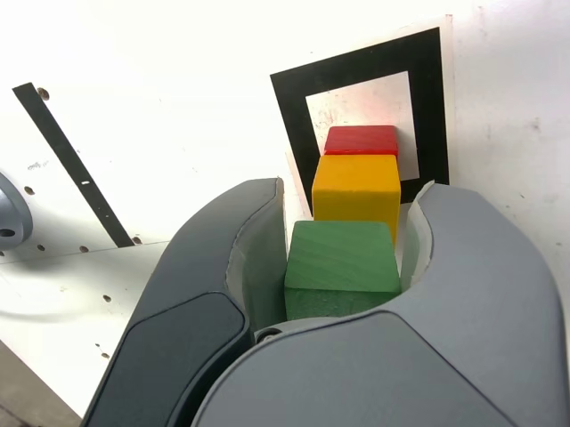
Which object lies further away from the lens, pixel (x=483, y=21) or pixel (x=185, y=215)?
That's pixel (x=185, y=215).
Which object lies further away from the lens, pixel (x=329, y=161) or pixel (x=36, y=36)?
That's pixel (x=36, y=36).
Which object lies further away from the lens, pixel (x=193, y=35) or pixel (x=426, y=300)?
That's pixel (x=193, y=35).
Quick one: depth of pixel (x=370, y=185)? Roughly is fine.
Somewhere near 162 millimeters.
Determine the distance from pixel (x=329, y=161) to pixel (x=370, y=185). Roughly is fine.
Just about 31 millimeters.
